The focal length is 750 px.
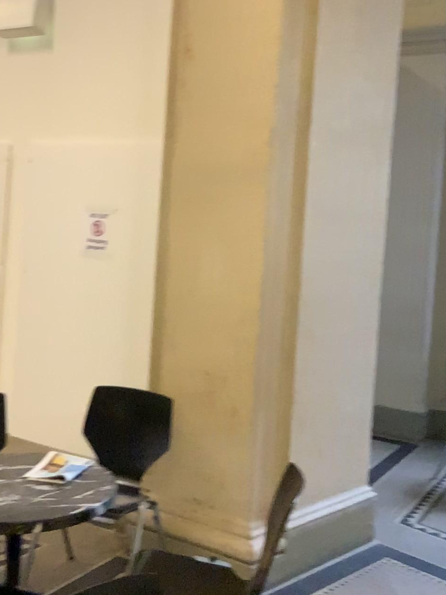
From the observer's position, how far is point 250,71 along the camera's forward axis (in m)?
3.33

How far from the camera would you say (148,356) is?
4.69 meters

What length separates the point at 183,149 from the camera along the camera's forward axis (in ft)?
11.5

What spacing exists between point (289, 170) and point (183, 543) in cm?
176

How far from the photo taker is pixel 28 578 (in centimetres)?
332

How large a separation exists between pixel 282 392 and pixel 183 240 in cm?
84

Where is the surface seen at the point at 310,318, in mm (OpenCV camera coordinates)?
(415, 97, 3610)

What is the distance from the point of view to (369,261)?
3.79 m

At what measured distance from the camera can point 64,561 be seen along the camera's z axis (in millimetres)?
3450

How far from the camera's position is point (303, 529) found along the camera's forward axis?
3645 mm

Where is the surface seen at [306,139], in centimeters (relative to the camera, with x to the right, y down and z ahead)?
(38, -73, 341)

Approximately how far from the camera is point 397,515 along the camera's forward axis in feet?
14.3

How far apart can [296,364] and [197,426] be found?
55cm

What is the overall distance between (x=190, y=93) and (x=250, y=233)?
2.42 feet

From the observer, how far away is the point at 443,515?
440cm

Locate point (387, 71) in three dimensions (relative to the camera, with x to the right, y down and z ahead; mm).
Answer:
(834, -1141, 3763)
